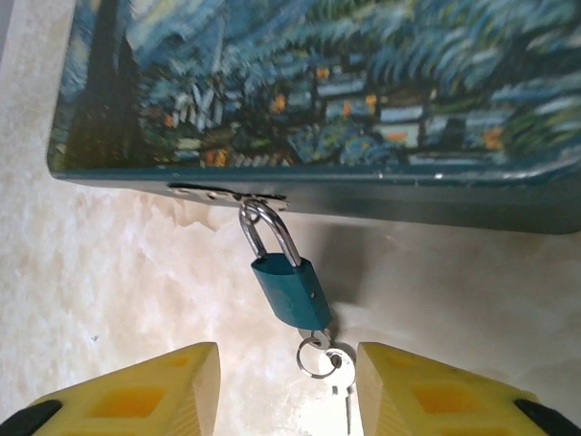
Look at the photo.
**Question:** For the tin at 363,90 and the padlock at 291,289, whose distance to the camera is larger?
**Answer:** Probably the padlock.

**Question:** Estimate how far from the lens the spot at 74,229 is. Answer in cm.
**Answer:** About 29.7 cm.

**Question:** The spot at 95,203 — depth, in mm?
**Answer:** That's 280 mm.

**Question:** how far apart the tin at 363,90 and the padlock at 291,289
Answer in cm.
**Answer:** Roughly 7.6 cm.

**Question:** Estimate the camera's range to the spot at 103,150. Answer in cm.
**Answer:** About 11.4 cm.

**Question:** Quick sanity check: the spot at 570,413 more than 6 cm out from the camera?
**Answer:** yes

